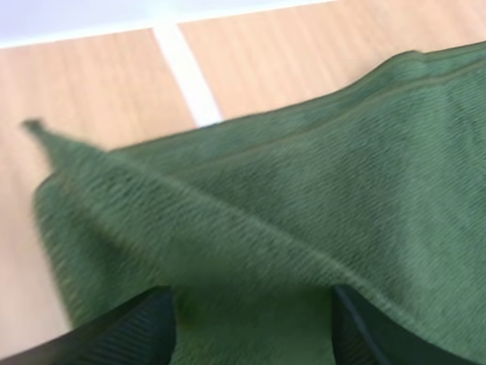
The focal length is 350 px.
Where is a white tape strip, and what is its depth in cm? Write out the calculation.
Pixel: (186, 75)
Opposite edges: (175, 79), (200, 67)
Size in pixels = sqrt((200 - 175)**2 + (79 - 67)**2) = 28 px
Actual size ~ 1.4 cm
Distance = focal length * actual size / size in pixels = 350 * 1.4 / 28 = 17.5 cm
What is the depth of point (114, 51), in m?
0.15
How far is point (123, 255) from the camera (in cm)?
12.2
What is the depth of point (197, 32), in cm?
17.1
